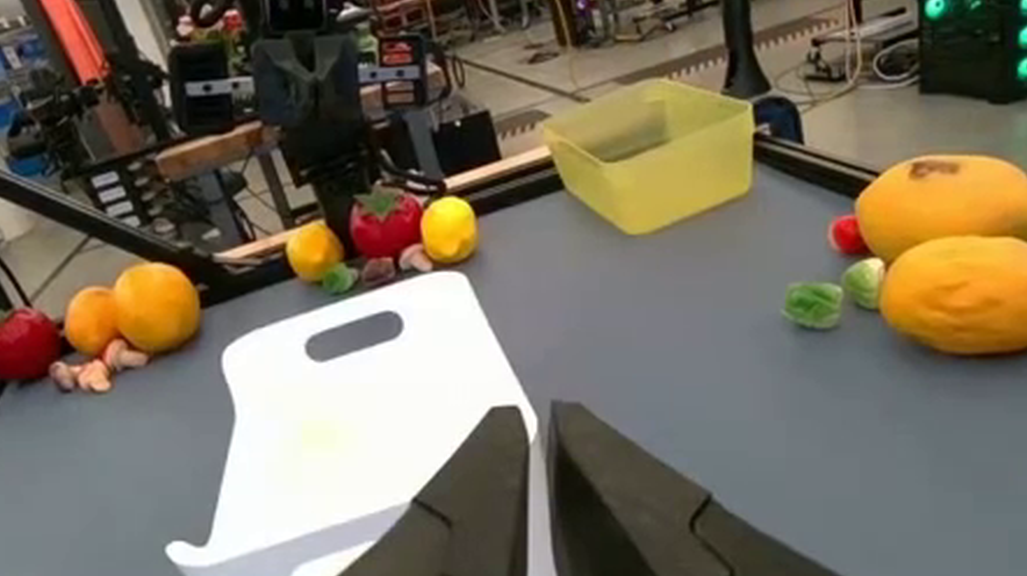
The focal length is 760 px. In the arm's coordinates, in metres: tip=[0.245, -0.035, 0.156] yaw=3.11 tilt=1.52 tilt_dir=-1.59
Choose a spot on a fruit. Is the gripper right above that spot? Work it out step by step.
Fruit: pixel (986, 296)
Going straight down, the gripper lands: below the picture
Offset right in the picture ~ 0.200 m
Offset up in the picture ~ 0.211 m
Picture right, in the arm's axes = (cos(yaw), sin(yaw)) = (cos(3.11), sin(3.11)) = (-1.000, 0.032)
Picture up, in the arm's axes = (-sin(yaw), cos(yaw)) = (-0.032, -1.000)
Move = offset right * picture right + offset up * picture up = 0.200 * (-1.000, 0.032) + 0.211 * (-0.032, -1.000) = (-0.207, -0.205) m
New position = tip + move = (0.245, -0.035) + (-0.207, -0.205) = (0.038, -0.240) m
Length of the move = sqrt((-0.207)**2 + (-0.205)**2) = 0.291 m
Lined up (within 0.02 m)? 0.291 >= 0.02, so no
